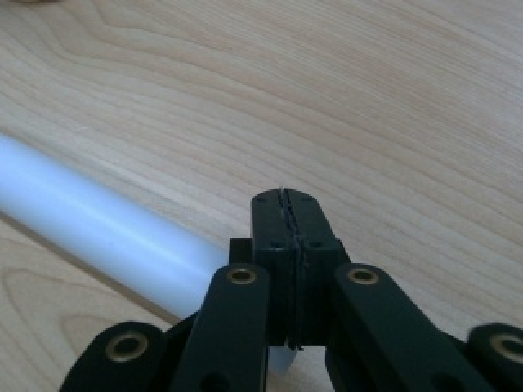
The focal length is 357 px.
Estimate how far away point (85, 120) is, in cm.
15.3
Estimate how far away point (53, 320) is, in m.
0.119
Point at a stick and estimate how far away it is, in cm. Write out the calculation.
Position in the image: (71, 218)
Opposite edges: (38, 234), (71, 170)
Size in the image = sqrt((71 - 38)^2 + (234 - 170)^2) = 72 px
Actual size ≈ 2.6 cm
Depth = focal length * actual size / size in the image = 357 * 2.6 / 72 = 12.9 cm
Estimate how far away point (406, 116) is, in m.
0.158
